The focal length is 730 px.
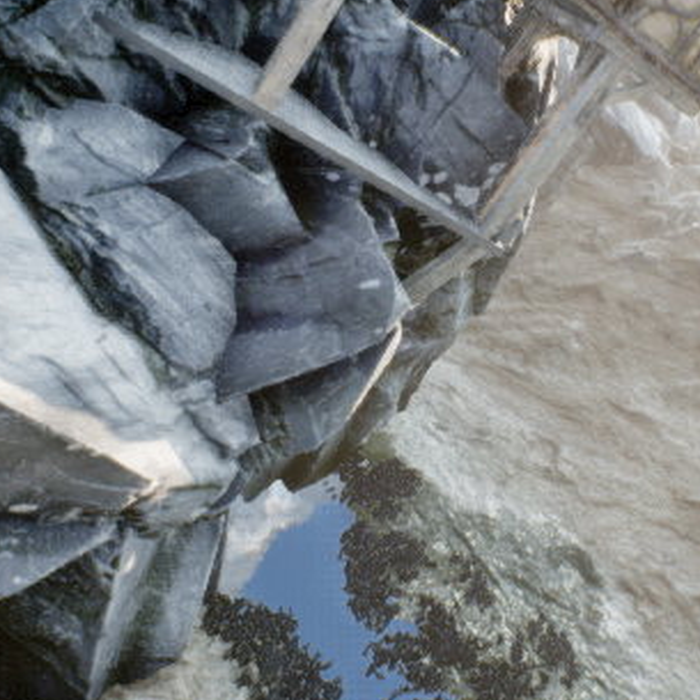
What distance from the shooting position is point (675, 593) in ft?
55.1

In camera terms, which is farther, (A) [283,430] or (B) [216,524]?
(B) [216,524]

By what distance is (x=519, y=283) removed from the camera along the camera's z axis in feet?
87.7

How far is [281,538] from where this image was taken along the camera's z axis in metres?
14.0

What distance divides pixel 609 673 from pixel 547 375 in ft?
34.4

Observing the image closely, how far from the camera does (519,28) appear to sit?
1114 cm

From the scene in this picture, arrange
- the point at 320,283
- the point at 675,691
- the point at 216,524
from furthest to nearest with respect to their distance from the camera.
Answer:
the point at 675,691
the point at 216,524
the point at 320,283

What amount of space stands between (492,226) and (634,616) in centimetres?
1077

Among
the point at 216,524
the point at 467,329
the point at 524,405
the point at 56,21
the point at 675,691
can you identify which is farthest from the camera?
the point at 467,329

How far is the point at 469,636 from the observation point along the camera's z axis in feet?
45.3

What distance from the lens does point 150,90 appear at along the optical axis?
8.96 metres

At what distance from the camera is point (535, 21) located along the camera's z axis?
35.6 ft

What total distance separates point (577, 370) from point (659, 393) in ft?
10.3

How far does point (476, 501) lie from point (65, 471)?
1184 cm

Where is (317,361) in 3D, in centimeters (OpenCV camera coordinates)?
(-30, 9, 888)

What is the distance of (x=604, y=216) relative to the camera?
1207 inches

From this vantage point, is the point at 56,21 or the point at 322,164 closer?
the point at 56,21

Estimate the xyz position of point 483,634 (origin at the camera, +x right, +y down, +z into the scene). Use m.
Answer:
(2.62, 5.25, 14.28)

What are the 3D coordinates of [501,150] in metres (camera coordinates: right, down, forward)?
(2.12, -2.78, 9.75)

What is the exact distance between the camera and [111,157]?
841cm

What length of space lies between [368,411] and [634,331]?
15.5 meters

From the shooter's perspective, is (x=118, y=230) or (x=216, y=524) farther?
(x=216, y=524)

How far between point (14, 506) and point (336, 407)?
3.54m
